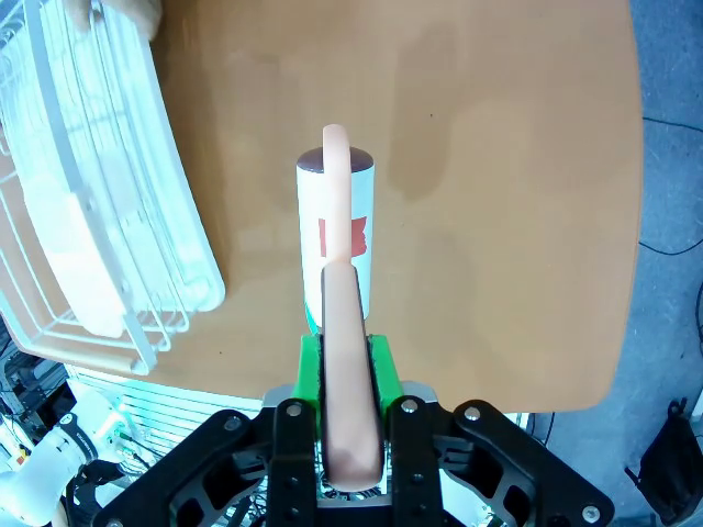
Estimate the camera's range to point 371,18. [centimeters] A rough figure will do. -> Around 30 centimeters.
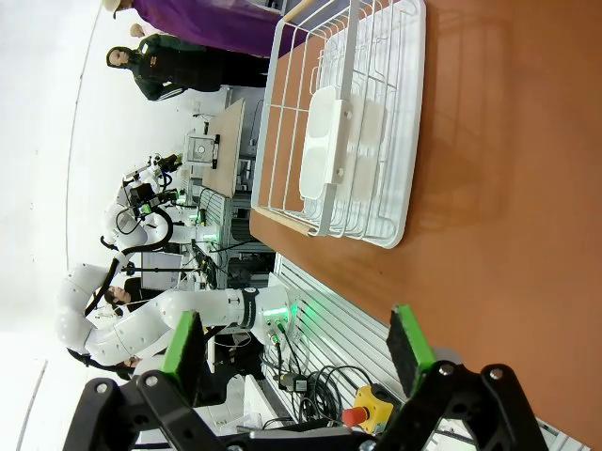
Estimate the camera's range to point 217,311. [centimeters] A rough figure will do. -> Around 94 centimeters.
